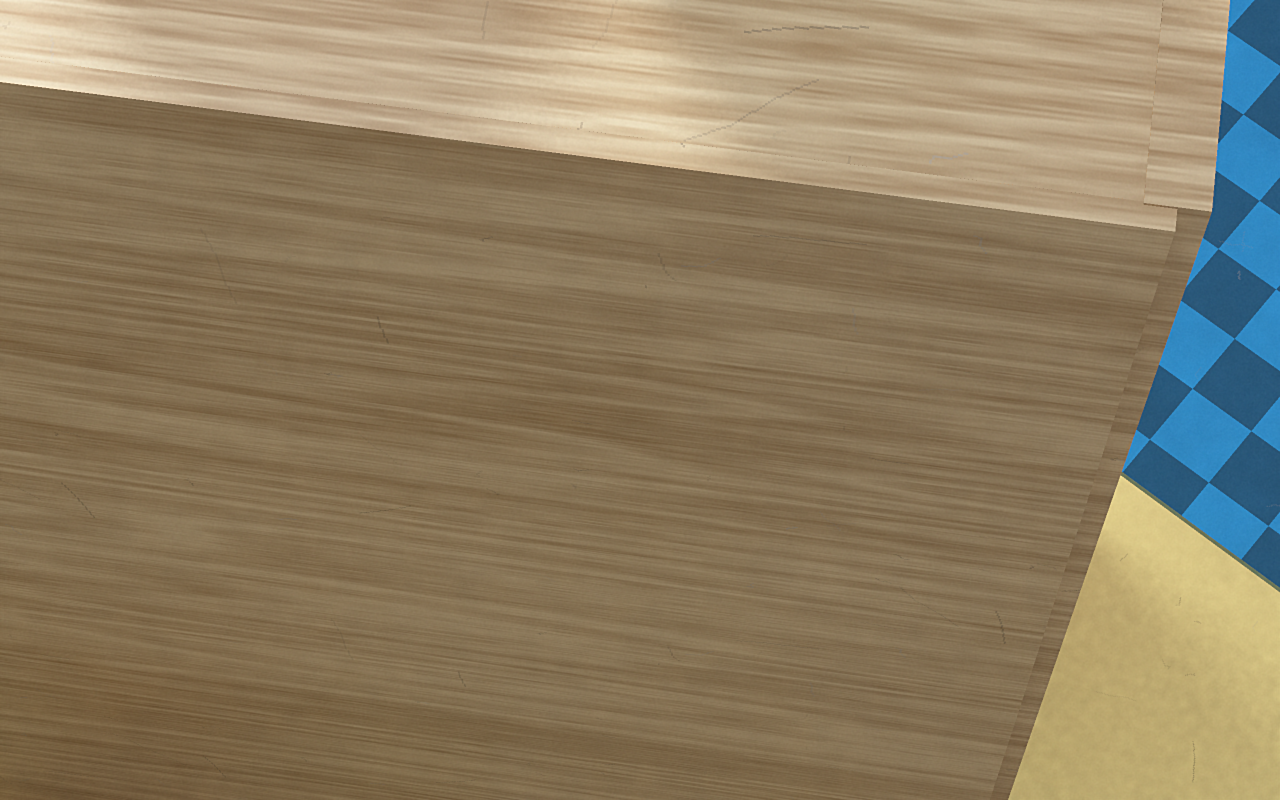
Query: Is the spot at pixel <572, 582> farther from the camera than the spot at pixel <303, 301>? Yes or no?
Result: Yes
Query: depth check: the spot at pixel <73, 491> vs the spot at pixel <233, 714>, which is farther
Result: spot at pixel <233, 714>
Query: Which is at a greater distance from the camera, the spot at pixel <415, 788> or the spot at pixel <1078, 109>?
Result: spot at pixel <415, 788>
